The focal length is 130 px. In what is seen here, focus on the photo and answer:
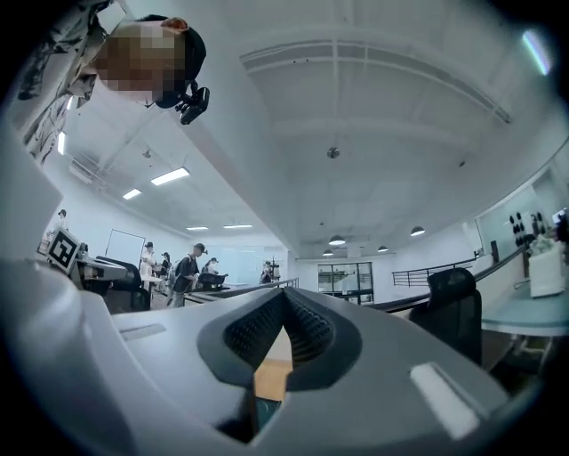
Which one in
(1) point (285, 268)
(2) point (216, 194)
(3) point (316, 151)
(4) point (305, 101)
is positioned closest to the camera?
(4) point (305, 101)

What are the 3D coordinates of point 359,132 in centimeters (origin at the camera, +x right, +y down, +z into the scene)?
(139.8, -171.3, 203.3)

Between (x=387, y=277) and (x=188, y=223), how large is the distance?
10179 millimetres

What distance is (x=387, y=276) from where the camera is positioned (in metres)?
5.50

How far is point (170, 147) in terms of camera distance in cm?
220.0

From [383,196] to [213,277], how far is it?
4.82 meters

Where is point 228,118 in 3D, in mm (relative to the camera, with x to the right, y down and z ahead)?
(-537, -1010, 1043)

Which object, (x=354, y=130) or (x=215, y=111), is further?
(x=354, y=130)

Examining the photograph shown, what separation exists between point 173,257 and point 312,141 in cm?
715.8

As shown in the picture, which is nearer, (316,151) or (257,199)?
(257,199)

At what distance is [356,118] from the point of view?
5.907 feet

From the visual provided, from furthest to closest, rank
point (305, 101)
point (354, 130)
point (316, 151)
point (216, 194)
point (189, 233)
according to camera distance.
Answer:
point (189, 233) → point (216, 194) → point (316, 151) → point (354, 130) → point (305, 101)

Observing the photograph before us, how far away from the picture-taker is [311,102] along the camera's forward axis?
1.65 metres

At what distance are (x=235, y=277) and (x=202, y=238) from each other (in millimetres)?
2842

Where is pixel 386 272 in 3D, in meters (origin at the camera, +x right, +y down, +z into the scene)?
(5.081, 2.412, 5.578)

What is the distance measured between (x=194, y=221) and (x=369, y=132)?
7236 mm

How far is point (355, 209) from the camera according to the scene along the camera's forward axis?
4.52 meters

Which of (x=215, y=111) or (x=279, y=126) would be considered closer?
(x=215, y=111)

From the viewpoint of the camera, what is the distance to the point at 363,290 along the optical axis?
5.69 meters

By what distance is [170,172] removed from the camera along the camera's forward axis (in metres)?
2.02

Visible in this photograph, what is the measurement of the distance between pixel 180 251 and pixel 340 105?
25.853 feet

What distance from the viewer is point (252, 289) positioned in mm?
1721

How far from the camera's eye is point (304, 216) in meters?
5.16
